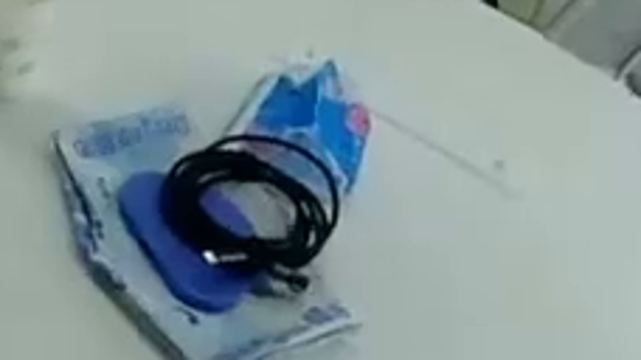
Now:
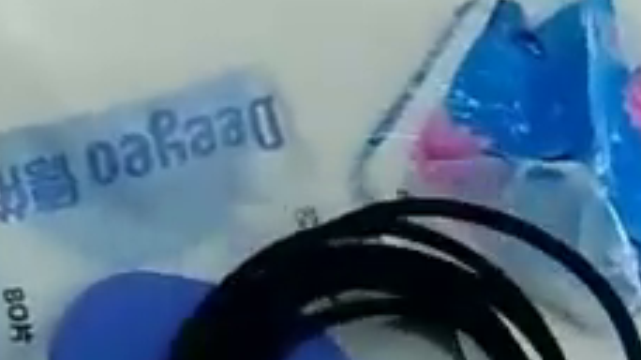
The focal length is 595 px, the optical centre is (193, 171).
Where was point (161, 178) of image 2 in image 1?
[146, 144]
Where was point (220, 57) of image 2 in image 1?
[150, 103]
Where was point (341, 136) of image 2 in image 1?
[209, 134]
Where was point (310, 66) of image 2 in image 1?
[191, 107]
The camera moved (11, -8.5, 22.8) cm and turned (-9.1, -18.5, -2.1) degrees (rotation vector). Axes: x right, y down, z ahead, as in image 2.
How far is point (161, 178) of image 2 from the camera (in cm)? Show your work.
In image 1: (146, 144)
Lens distortion: small
Corrected for the turn = (146, 144) rotated by (9.1, 18.5, 2.1) degrees = (346, 47)
Disparity in x = 346 - 161 = 185 px
Pixels from centre = 346 - 193 = 153 px
Depth = (focal length * move right - pixels from centre * move ahead) / disparity = (595 * 11 - 153 * 22.8) / 185 = (6545 - 3488.4) / 185 = 3056.6 / 185 = 16.5 cm
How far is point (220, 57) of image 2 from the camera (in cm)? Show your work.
In image 1: (150, 103)
Lens distortion: small
Corrected for the turn = (150, 103) rotated by (9.1, 18.5, 2.1) degrees = (352, 2)
Disparity in x = 352 - 220 = 132 px
Pixels from centre = 352 - 193 = 159 px
Depth = (focal length * move right - pixels from centre * move ahead) / disparity = (595 * 11 - 159 * 22.8) / 132 = (6545 - 3625.2) / 132 = 2919.8 / 132 = 22.1 cm
